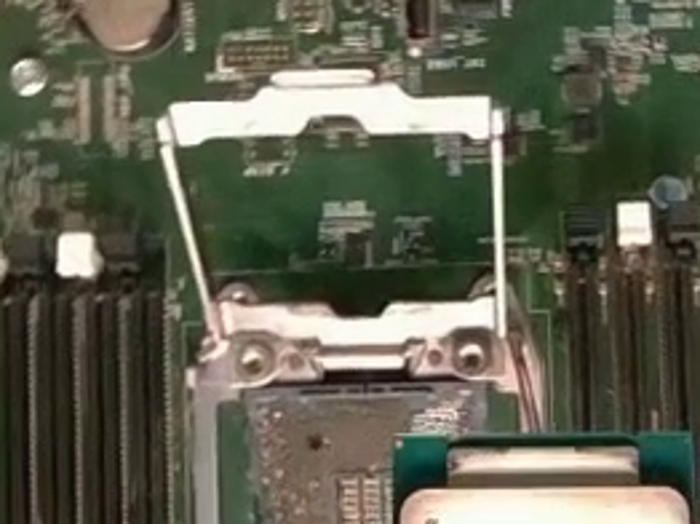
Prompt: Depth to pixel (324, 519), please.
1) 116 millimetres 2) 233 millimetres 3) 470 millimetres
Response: 2

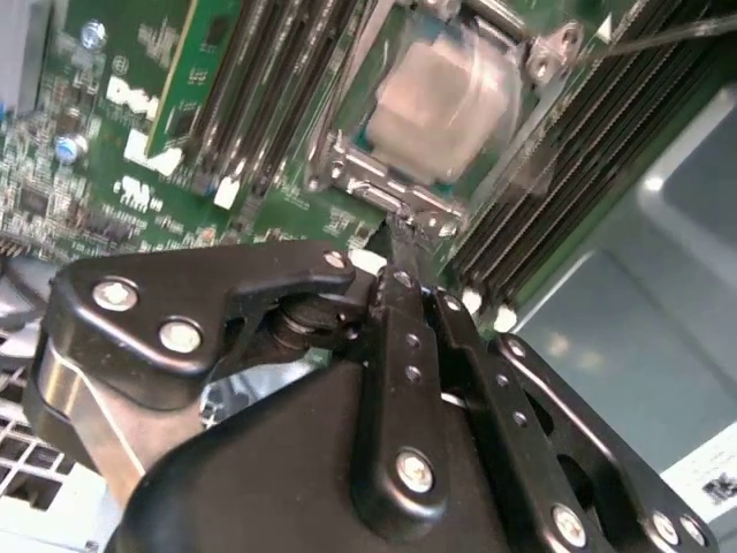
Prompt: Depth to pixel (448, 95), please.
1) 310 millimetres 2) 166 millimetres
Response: 2

